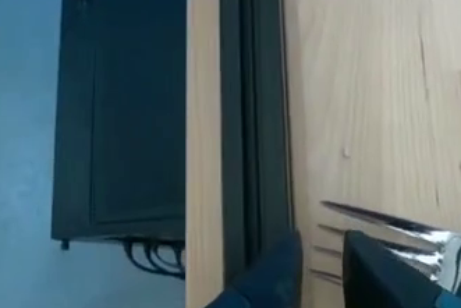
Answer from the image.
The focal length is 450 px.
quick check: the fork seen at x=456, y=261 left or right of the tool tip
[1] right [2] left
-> 1
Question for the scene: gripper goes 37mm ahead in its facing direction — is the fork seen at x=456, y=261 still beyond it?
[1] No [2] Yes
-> 1
